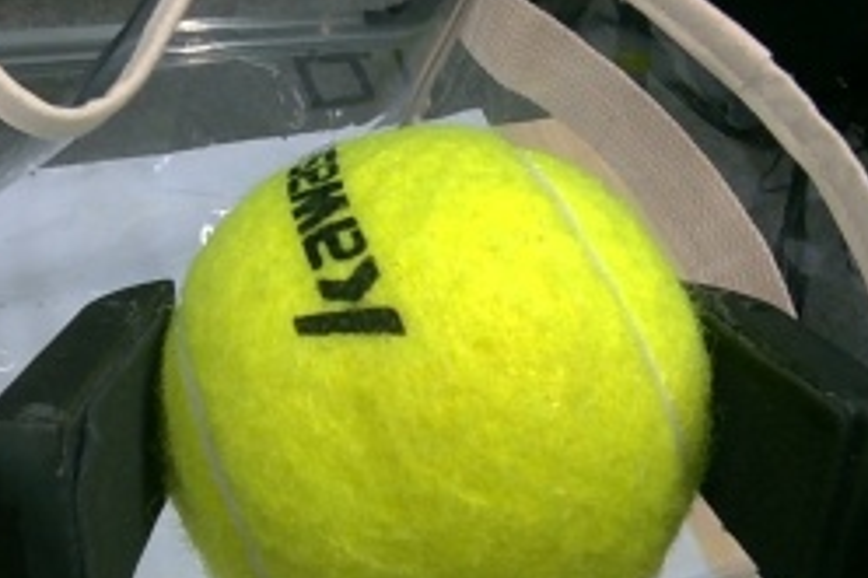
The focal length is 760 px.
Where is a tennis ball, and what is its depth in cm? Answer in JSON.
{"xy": [435, 369], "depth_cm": 6.9}
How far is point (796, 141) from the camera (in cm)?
18.9
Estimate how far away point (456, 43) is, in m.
0.24
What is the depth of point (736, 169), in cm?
143.0
